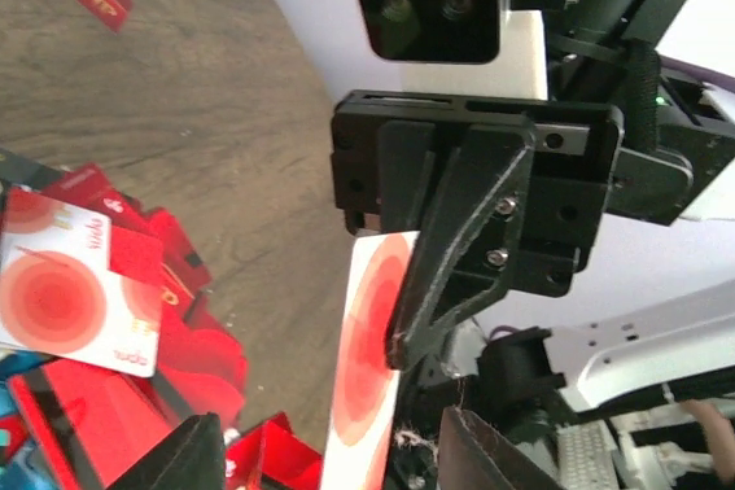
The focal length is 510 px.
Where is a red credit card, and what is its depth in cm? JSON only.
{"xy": [88, 419], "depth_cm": 24.1}
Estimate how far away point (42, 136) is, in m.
0.294
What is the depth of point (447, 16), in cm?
14.6
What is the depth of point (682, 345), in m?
0.377
